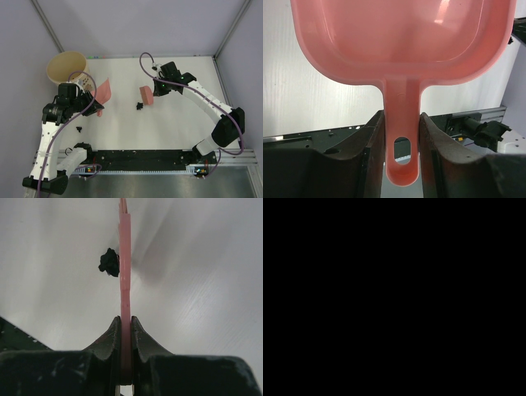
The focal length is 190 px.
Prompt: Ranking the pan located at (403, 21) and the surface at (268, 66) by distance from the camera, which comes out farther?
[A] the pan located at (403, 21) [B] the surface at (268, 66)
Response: B

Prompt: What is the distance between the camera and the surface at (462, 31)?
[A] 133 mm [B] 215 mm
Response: A

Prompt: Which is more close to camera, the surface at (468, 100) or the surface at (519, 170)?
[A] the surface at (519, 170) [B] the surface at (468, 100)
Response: A

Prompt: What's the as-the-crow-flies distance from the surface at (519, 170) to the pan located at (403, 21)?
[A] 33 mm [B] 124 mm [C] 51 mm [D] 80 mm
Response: B

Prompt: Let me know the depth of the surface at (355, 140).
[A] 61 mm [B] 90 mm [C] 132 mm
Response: B

